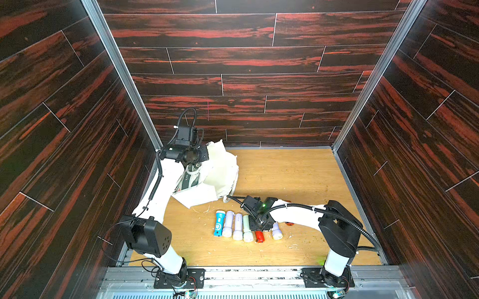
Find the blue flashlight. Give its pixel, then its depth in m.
(220, 217), 0.884 m
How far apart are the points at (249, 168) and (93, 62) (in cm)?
85.3
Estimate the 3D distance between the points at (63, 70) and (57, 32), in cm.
10.9
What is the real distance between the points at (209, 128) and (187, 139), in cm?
51.3
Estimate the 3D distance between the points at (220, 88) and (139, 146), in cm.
55.4
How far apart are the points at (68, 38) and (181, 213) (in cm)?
78.8
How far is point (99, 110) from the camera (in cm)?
72.8
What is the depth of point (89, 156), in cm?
67.6
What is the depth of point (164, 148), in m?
0.55
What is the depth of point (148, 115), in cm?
105.8
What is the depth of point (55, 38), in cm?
56.1
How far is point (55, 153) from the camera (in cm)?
55.2
